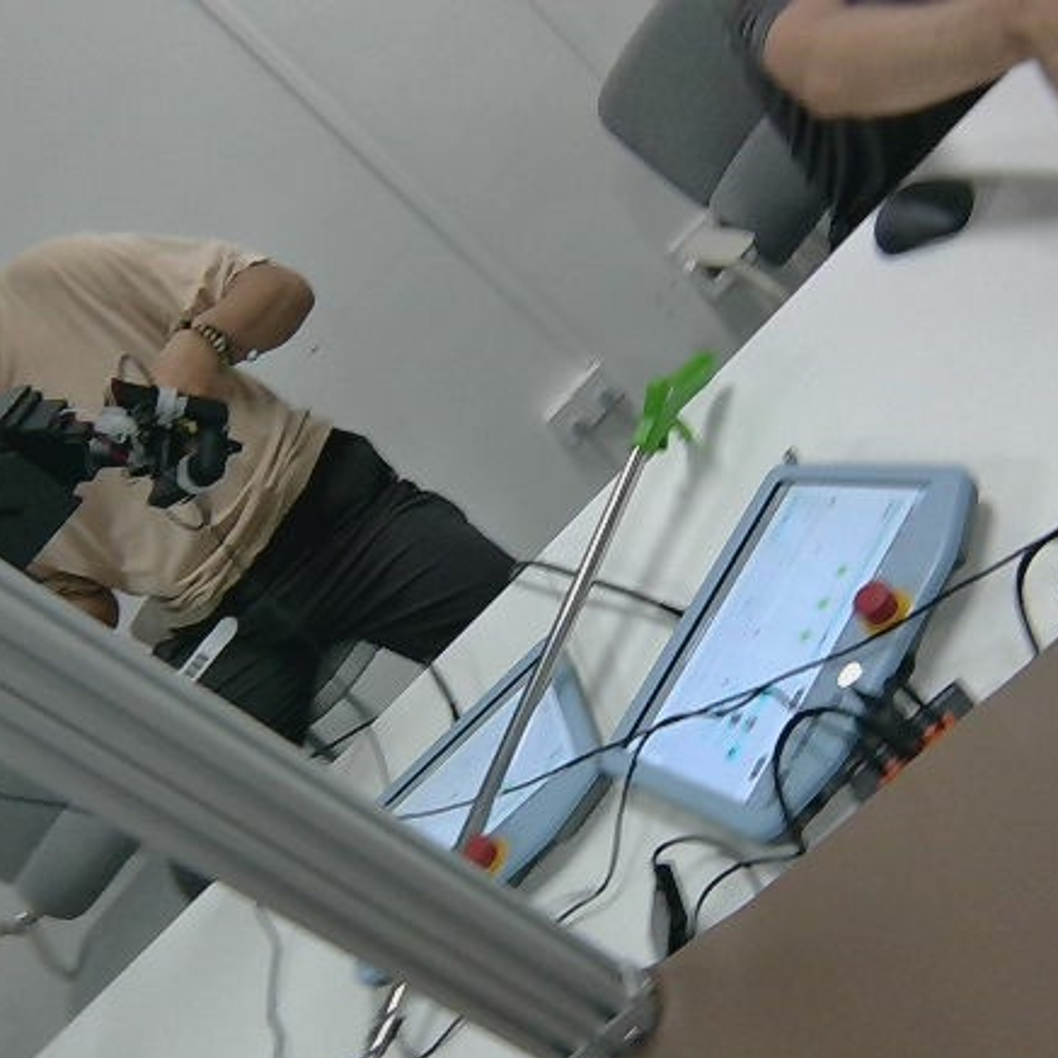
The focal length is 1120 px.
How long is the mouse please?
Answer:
9.5 cm
